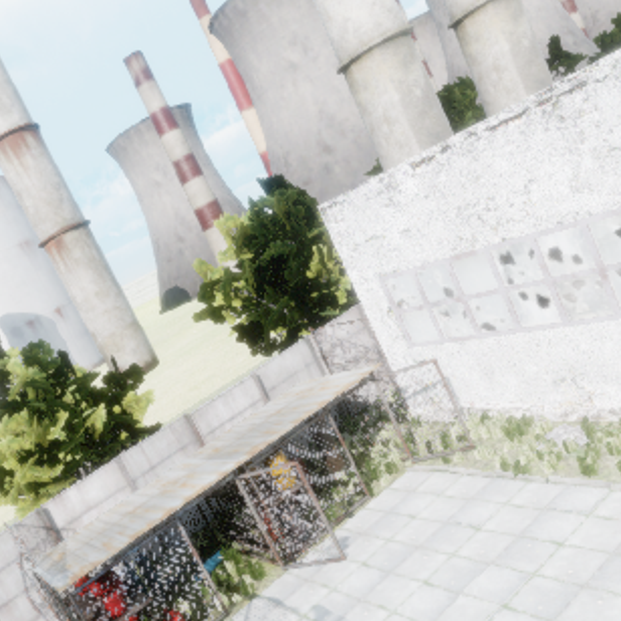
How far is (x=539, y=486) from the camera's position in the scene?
15.8 metres

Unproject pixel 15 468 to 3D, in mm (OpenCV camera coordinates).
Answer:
(-9601, 5162, 19283)

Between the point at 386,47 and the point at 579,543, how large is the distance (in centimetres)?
1875

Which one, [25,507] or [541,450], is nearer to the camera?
[541,450]

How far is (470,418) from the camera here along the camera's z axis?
2023 cm

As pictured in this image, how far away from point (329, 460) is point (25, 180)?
55.0 meters

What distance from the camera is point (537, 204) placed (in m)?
16.3

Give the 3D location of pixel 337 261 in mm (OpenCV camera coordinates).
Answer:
(855, -1768, 26032)

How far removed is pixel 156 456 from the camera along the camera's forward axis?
20.7 meters

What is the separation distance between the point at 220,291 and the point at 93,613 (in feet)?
46.2

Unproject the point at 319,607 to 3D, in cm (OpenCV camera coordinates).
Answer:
(16, 685, 1434)

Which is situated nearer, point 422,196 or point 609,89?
point 609,89

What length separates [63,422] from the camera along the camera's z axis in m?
19.4

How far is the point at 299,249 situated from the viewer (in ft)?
90.0

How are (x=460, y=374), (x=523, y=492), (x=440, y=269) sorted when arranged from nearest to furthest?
(x=523, y=492) < (x=460, y=374) < (x=440, y=269)

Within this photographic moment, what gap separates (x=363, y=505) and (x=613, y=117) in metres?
11.0

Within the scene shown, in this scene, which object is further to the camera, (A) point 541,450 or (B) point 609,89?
(A) point 541,450

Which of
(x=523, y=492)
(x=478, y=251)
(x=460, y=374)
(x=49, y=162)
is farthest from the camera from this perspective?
(x=49, y=162)

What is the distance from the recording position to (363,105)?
26.4 metres

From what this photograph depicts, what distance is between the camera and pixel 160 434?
20.9 metres

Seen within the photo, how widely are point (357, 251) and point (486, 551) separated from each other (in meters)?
10.2

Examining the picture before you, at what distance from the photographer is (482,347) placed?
63.3ft

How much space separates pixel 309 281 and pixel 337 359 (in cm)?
412
